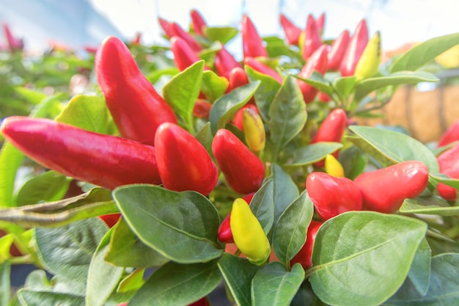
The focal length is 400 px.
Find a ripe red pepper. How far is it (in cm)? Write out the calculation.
Position in the image: (130, 93)
Endpoints: (102, 42), (153, 141)
Size in the image = √((153 − 102)² + (141 − 42)²) = 111 px
Physical size ≈ 4.3 cm
Depth = focal length × physical size ÷ size in the image = 400 × 4.3 ÷ 111 = 15.5 cm
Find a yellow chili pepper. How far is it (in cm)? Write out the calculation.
Position in the image: (248, 233)
Endpoints: (234, 199), (262, 263)
Size in the image = √((262 − 234)² + (263 − 199)²) = 70 px
Physical size ≈ 2.3 cm
Depth = focal length × physical size ÷ size in the image = 400 × 2.3 ÷ 70 = 13.1 cm
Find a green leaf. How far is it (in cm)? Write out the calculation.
Position in the image: (171, 221)
Endpoints: (114, 191), (221, 250)
Size in the image = √((221 − 114)² + (250 − 191)²) = 122 px
Physical size ≈ 4.0 cm
Depth = focal length × physical size ÷ size in the image = 400 × 4.0 ÷ 122 = 13.1 cm
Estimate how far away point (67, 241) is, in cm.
15.4
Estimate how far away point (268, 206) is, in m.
0.150
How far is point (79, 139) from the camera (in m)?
0.131
